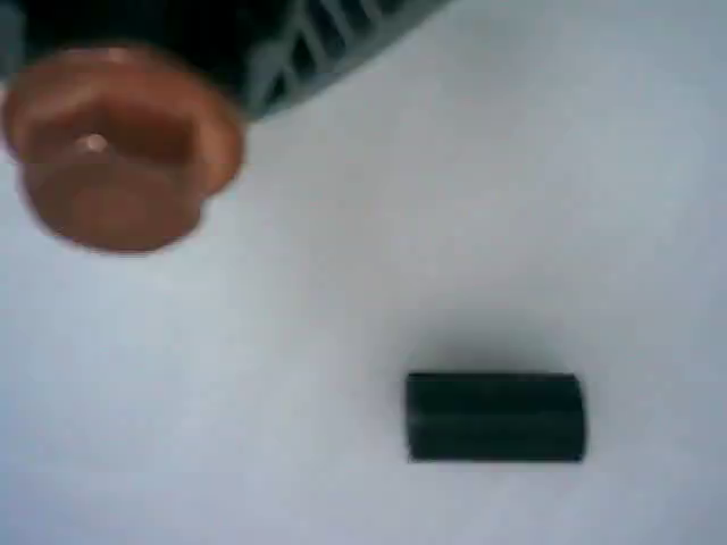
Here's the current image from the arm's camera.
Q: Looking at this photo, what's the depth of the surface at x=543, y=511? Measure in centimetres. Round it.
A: The camera sees the surface at x=543, y=511 at a depth of 19cm.
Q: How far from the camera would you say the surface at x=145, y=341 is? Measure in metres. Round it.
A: From the lens, the surface at x=145, y=341 is about 0.22m away.
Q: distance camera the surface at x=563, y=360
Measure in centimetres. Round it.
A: The surface at x=563, y=360 sits 22cm from the camera.
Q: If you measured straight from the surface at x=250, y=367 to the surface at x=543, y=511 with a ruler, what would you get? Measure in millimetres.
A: The surface at x=250, y=367 and the surface at x=543, y=511 are 125mm apart.
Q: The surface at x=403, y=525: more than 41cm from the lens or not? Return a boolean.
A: False
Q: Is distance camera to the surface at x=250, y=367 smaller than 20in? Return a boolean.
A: True
